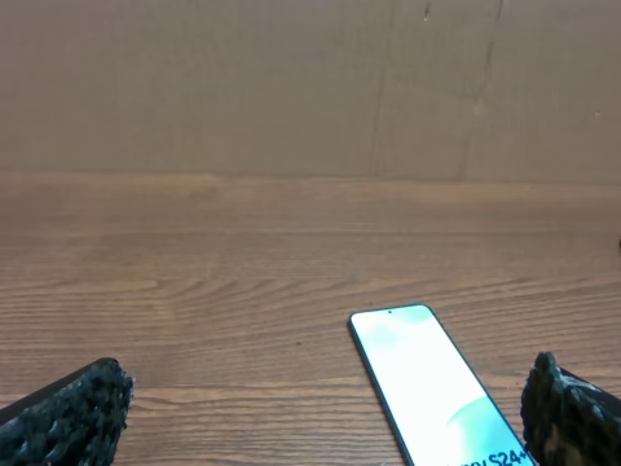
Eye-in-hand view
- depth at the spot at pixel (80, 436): 8.3 cm
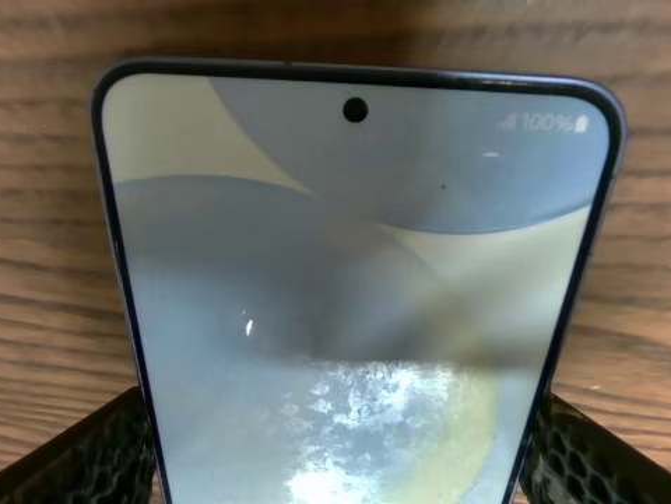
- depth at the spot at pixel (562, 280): 7.2 cm
